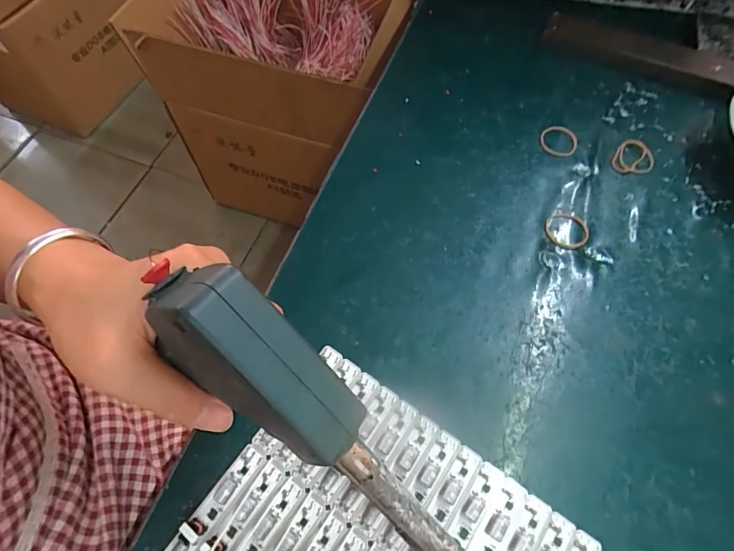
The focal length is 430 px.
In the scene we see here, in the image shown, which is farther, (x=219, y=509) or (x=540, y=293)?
(x=540, y=293)

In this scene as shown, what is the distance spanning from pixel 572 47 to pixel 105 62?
1.34 metres

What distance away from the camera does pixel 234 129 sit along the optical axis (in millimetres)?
875

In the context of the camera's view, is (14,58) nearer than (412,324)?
No

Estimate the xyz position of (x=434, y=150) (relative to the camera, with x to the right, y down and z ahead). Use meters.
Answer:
(0.056, -0.103, 0.354)

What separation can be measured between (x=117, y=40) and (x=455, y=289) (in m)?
1.38

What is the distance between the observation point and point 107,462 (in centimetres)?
31.1

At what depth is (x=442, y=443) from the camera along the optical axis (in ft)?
0.86

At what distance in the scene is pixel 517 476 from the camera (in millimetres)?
255

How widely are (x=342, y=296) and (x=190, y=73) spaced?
2.188 ft

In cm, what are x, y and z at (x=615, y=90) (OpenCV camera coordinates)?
(22.0, -16.5, 38.4)

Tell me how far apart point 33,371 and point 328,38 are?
2.675ft

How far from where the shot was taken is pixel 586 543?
0.787 feet

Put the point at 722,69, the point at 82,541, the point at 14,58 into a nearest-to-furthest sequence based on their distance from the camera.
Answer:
the point at 82,541 < the point at 722,69 < the point at 14,58

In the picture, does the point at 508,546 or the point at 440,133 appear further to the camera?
the point at 440,133

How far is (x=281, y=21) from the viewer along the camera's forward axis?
95.2cm

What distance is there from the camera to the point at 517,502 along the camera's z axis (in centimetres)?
24.8

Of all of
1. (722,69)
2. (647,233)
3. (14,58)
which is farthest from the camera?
(14,58)

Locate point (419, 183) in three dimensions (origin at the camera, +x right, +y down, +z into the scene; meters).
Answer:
(0.042, -0.073, 0.341)

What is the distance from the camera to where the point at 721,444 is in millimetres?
261

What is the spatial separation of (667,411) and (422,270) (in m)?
0.18

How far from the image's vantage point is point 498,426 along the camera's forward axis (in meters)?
0.27

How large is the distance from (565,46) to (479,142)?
146 mm
